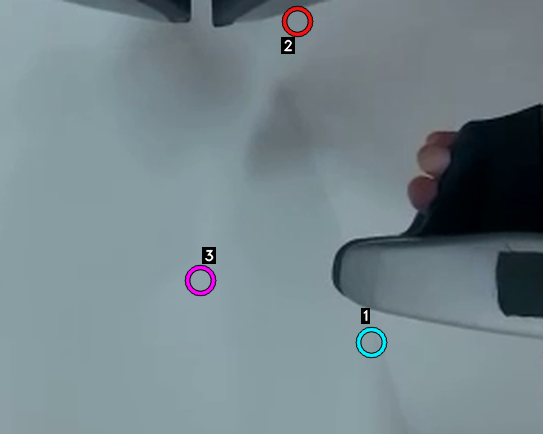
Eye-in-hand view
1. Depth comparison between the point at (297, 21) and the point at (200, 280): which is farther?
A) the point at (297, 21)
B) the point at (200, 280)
A
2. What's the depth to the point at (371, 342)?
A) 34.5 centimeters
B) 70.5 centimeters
A
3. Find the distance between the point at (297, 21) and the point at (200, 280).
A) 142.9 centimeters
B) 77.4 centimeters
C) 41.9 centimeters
C
